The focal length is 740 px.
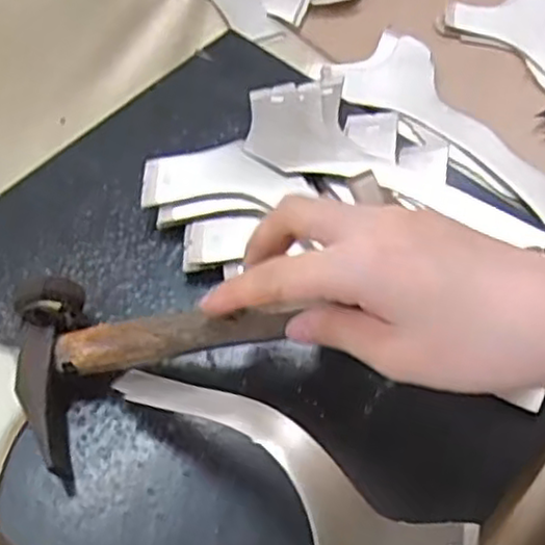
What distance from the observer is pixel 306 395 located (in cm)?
34.9

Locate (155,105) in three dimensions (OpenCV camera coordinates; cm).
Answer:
(-6.9, -9.8, 44.7)

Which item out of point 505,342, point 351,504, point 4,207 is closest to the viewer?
point 505,342

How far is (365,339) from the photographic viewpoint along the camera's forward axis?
0.938 feet

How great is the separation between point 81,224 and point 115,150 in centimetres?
5.3

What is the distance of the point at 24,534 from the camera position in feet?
1.04

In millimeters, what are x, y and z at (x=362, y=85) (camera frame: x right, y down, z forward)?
(57, -117, 469)

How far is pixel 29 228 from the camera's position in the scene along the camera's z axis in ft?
1.31

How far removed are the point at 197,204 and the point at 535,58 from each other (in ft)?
0.88

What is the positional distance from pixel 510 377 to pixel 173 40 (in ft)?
1.17

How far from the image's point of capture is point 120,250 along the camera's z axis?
39.5 cm

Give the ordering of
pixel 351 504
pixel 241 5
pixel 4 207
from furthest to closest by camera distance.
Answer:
pixel 241 5
pixel 4 207
pixel 351 504

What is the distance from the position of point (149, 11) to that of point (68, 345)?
11.57 inches

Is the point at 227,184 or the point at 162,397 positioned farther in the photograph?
the point at 227,184

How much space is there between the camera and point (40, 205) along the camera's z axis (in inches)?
16.01

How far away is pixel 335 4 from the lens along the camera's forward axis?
53.2 centimetres

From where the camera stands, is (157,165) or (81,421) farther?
(157,165)

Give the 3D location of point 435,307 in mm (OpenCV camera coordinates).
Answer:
(58, 13, 262)

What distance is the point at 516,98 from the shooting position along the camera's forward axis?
48.6 cm

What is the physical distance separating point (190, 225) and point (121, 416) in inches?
4.24

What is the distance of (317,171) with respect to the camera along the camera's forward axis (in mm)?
396

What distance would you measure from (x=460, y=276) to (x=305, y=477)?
96mm

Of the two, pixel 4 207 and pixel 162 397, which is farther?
pixel 4 207
